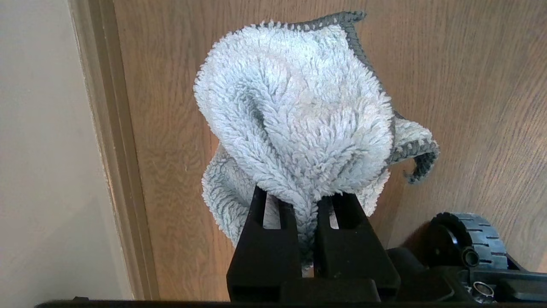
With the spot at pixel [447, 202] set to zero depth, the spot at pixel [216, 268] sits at 80 mm.
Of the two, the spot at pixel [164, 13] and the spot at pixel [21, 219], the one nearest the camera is the spot at pixel [21, 219].
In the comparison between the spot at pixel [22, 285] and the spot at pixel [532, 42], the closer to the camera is the spot at pixel [22, 285].
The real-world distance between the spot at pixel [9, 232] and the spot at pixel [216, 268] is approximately 382 mm.
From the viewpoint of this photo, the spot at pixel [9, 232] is 290 mm away.
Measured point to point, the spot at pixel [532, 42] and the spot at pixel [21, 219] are 708 mm apart.
